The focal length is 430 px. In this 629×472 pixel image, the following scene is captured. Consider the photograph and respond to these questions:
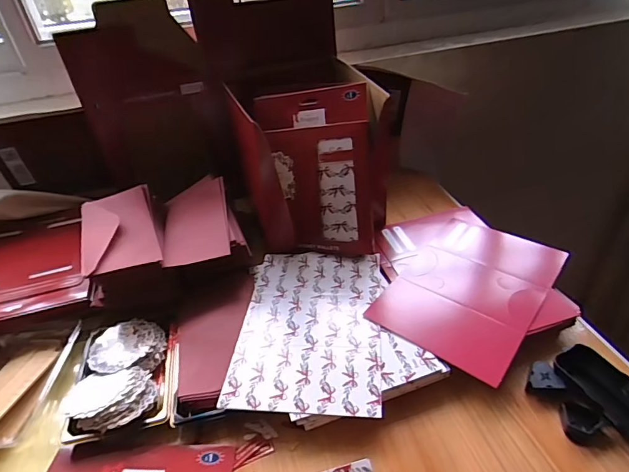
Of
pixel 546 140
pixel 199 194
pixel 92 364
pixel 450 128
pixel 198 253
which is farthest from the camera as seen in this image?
pixel 546 140

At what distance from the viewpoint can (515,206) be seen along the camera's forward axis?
1.73m

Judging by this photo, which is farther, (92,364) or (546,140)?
(546,140)

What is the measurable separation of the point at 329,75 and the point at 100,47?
0.37 meters

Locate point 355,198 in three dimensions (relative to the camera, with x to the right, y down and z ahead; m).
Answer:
(0.059, -0.052, 0.604)

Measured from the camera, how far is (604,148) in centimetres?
123.0

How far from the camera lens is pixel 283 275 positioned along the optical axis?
0.63 meters

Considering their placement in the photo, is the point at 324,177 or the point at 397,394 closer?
the point at 397,394

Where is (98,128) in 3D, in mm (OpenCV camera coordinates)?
(-357, -179, 723)

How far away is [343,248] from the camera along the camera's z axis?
642 mm

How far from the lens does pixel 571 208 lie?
1450 mm

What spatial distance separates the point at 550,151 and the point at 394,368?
50.55 inches

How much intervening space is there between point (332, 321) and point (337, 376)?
79 mm

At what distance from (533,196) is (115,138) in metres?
1.46

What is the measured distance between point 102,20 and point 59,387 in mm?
517

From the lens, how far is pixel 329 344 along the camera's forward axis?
518 millimetres

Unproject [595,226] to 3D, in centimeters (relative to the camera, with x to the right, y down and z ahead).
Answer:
(91.6, -3.2, 138.6)

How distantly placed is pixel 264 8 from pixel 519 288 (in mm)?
580

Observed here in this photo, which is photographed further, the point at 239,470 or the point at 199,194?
the point at 199,194

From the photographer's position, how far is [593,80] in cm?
123.3

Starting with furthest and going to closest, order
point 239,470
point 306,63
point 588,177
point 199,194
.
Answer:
point 588,177, point 306,63, point 199,194, point 239,470

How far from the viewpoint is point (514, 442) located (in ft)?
1.43

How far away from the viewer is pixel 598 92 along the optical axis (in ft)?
4.03
